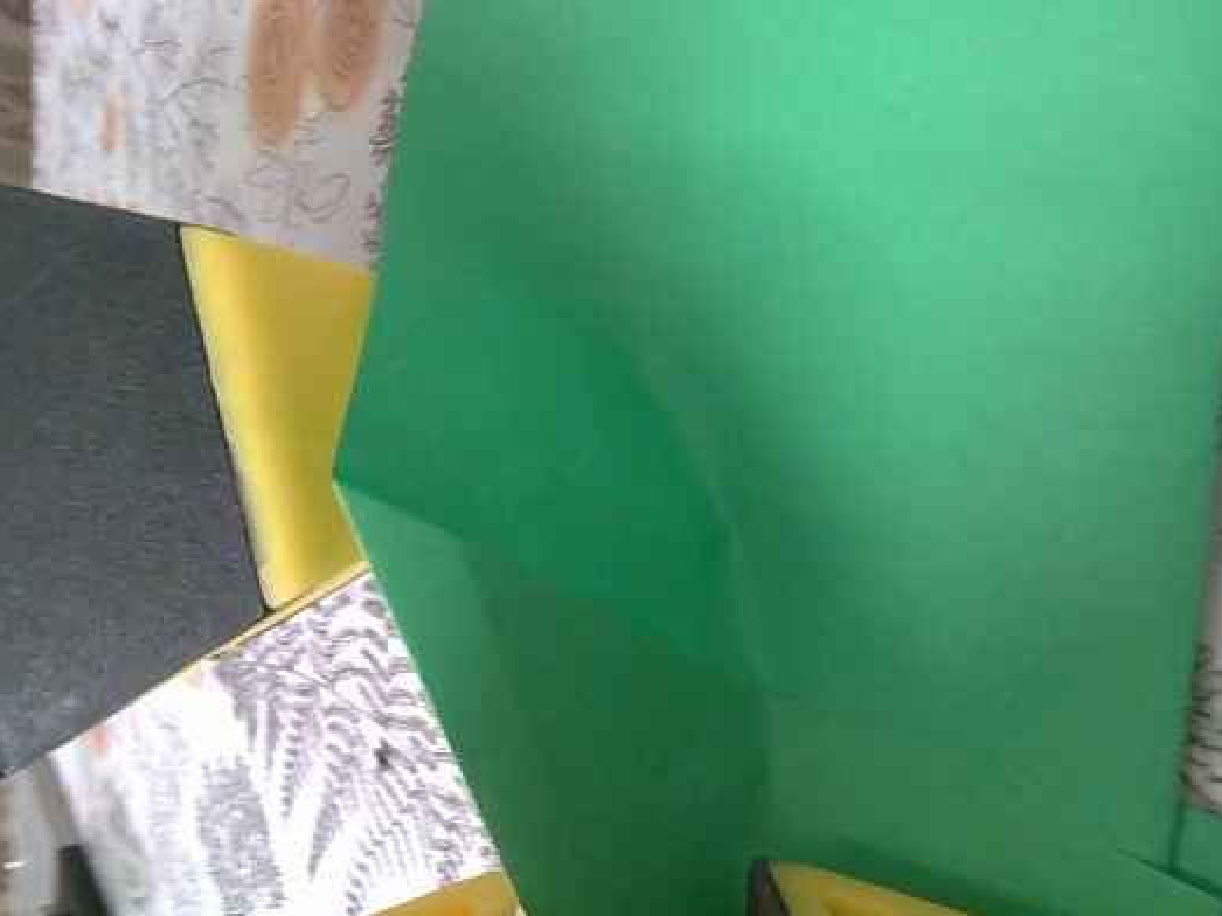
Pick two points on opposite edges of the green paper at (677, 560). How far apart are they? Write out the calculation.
Actual size ≈ 7.0 cm
Opposite edges: (372, 560), (1202, 560)
Size in pixels = 1202 - 372 = 830 px
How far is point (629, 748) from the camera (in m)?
0.091
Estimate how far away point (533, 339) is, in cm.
9.3
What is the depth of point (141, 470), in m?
0.084
